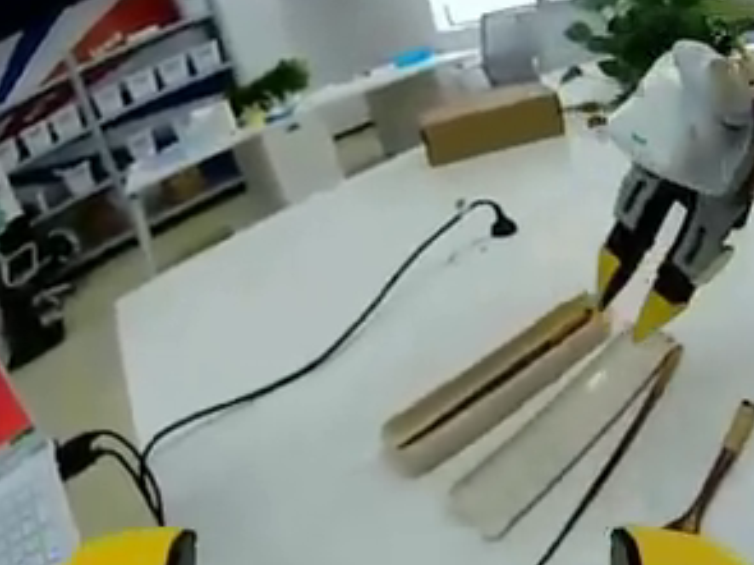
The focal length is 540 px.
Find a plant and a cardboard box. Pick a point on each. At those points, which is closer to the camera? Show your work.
Plant: pixel (670, 1), depth ≈ 95.3 cm
Cardboard box: pixel (509, 116), depth ≈ 106.1 cm
Comparison: 95.3 < 106.1
Closer: plant
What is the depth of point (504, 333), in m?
0.531
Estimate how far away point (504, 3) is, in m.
3.573
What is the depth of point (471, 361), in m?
0.509
